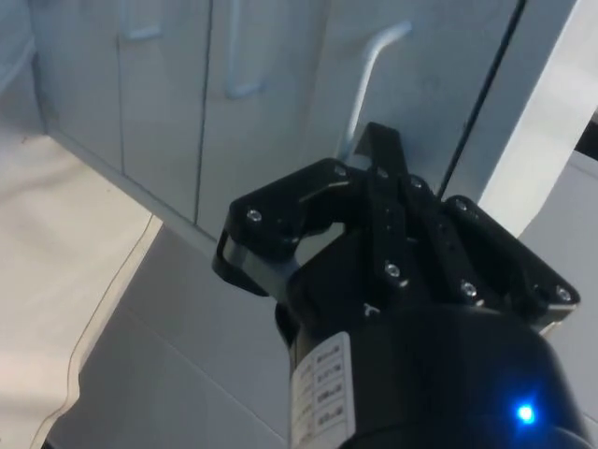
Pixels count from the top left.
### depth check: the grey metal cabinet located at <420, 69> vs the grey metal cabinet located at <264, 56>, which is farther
The grey metal cabinet located at <264, 56>

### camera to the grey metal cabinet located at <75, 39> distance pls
Around 0.394 m

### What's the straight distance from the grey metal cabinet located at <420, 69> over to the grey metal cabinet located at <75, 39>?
Around 0.267 m

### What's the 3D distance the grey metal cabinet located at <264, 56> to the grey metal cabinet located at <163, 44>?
Around 0.080 m

